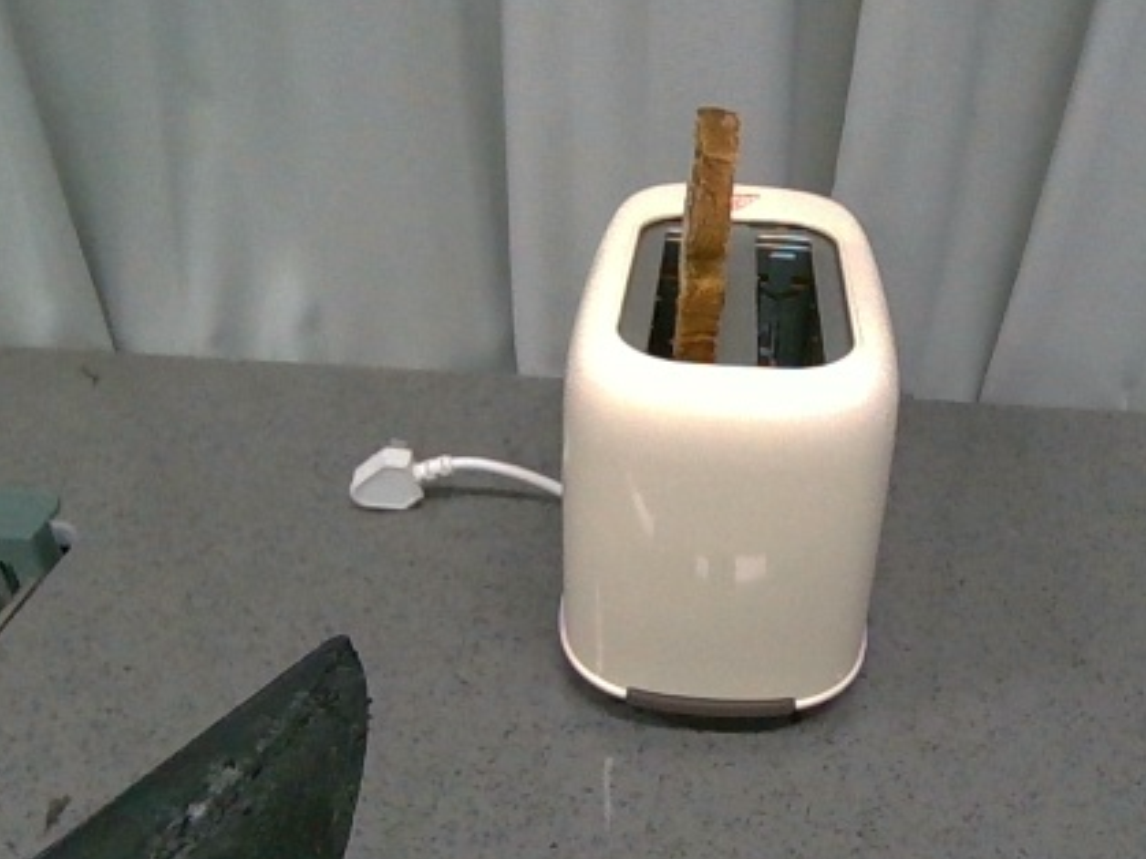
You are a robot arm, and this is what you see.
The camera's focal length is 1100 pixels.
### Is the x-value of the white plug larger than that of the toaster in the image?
no

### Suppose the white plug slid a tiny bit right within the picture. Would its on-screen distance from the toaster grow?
no

